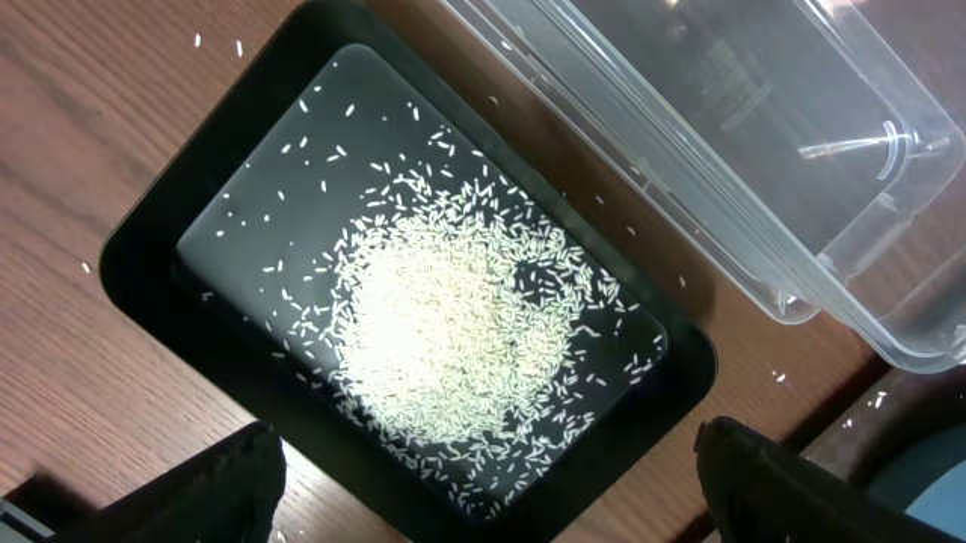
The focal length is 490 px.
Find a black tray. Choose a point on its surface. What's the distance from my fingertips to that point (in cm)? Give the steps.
Where the fingertips would meet: pixel (481, 446), depth ≈ 9.5 cm
Black tray: pixel (148, 285), depth ≈ 25.4 cm
Ahead = object depth − fingertip depth = 25.4 − 9.5 = 15.9 cm
Right of the fingertips ≈ -17.6 cm
Down from the fingertips ≈ -2.7 cm
Distance = √(ahead² + right² + down²) = √(15.9² + (-17.6)² + (-2.7)²) = 23.9 cm
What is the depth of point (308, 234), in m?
0.27
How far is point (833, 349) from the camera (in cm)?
29.0
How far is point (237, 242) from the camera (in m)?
0.27
